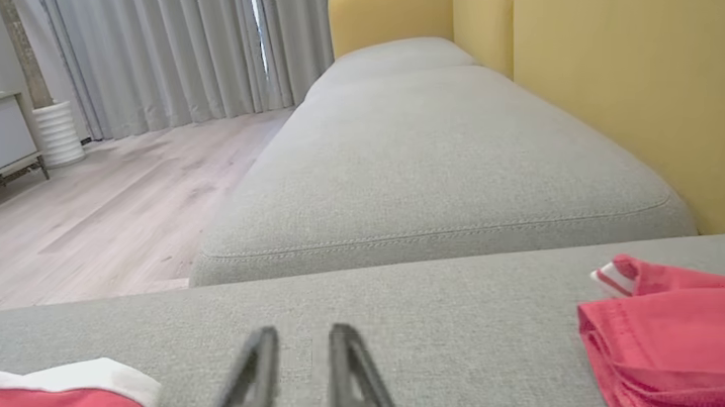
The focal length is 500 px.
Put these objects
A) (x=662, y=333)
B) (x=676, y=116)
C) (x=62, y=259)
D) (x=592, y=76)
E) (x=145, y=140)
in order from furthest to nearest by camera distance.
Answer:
(x=145, y=140), (x=62, y=259), (x=592, y=76), (x=676, y=116), (x=662, y=333)

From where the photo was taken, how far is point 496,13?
155.7cm

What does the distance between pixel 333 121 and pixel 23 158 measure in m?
2.369

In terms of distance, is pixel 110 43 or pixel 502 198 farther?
pixel 110 43

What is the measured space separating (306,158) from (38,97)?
2.990 meters

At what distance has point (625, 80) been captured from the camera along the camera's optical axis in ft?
2.493

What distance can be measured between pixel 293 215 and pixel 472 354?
0.358m

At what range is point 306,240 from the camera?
54.4 centimetres

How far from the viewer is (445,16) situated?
2.594 meters

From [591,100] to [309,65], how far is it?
2.875m

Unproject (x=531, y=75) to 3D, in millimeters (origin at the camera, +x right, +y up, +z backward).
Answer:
(382, 286, -1277)

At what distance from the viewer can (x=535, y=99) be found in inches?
37.84

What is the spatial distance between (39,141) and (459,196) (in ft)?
9.911

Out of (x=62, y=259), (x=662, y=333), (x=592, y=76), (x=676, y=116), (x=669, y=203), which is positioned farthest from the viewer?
(x=62, y=259)

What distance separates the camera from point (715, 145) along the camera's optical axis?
1.810 feet

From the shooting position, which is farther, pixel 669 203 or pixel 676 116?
pixel 676 116

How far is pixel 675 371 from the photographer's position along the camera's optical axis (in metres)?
0.180

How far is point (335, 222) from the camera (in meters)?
0.558

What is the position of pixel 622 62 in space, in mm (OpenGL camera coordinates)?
(351, 187, -771)

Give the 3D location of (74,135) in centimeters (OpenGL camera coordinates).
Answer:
(-181.2, 44.1, -306.5)

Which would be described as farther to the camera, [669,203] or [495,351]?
[669,203]

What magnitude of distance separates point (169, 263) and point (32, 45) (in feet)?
9.000

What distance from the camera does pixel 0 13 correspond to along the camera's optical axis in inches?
117.59
